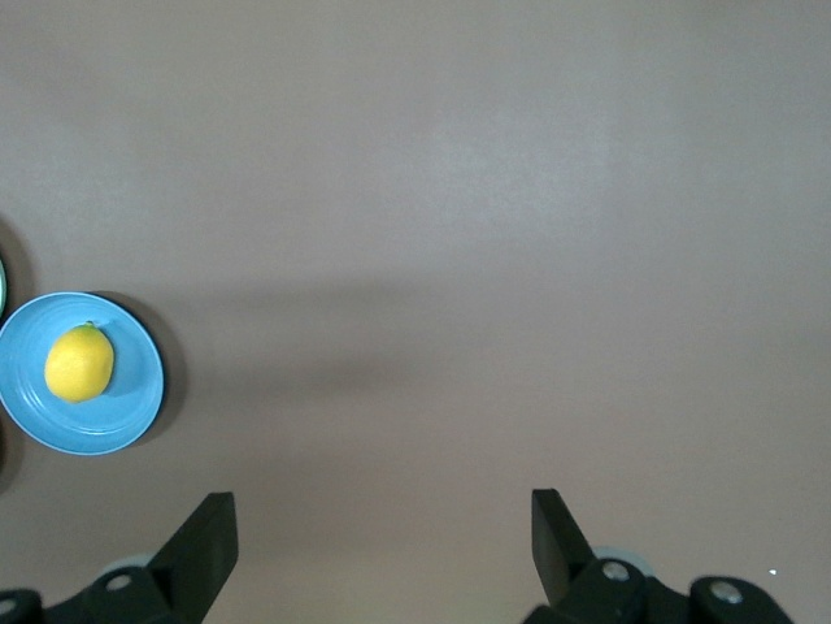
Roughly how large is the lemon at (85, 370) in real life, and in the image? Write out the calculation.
Actual size ≈ 7.2 cm
Edge pixels: (56, 341), (105, 389)
Size in the image = √((105 - 56)² + (389 - 341)²) = 69 px
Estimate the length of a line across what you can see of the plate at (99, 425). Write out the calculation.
Actual size ≈ 19.5 cm
Edge pixels: (81, 293), (81, 454)
Size in the image = 454 - 293 = 161 px
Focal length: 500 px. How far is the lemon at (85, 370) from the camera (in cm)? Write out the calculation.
Distance = focal length × actual size / size in the image = 500 × 7.2 / 69 = 52.2 cm
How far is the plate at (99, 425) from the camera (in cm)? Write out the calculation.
Distance = focal length × actual size / size in the image = 500 × 19.5 / 161 = 60.6 cm
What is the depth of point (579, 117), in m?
0.548
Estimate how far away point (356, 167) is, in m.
0.561
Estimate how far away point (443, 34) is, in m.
0.536
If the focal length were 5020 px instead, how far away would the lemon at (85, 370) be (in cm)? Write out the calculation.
Distance = focal length × actual size / size in the image = 5020 × 7.2 / 69 = 523.8 cm
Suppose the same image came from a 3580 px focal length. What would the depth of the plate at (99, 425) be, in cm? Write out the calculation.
Distance = focal length × actual size / size in the image = 3580 × 19.5 / 161 = 433.6 cm
